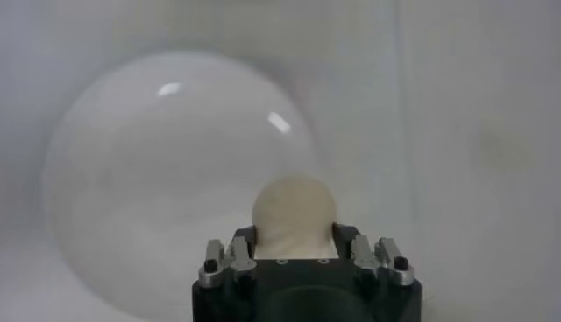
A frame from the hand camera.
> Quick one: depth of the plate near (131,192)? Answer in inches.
about 13.2 inches
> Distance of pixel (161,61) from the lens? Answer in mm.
about 359 millimeters
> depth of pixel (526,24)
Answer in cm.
about 42.0 centimeters
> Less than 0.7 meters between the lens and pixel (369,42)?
yes
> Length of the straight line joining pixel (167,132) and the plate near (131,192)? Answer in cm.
about 8.2 centimeters
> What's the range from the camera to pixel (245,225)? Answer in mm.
about 390 millimeters
